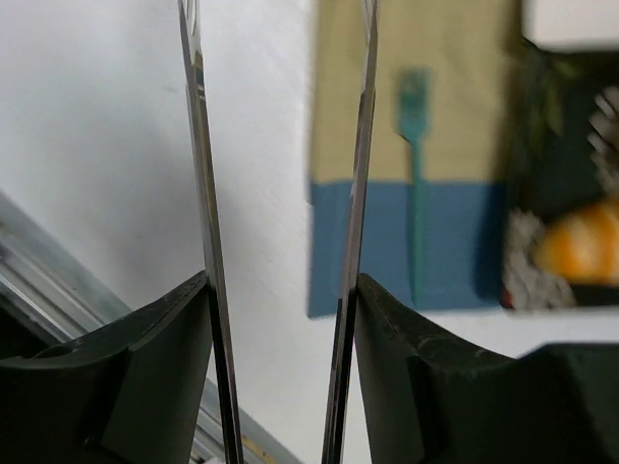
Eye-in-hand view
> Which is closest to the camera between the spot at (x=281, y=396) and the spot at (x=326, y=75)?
spot at (x=326, y=75)
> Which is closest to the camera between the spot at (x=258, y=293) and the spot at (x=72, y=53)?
spot at (x=72, y=53)
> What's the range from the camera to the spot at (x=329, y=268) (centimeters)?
30.7
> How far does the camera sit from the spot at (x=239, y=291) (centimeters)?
30.5
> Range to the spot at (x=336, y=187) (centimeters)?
29.0
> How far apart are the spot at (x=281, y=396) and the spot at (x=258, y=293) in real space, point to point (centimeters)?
9.7
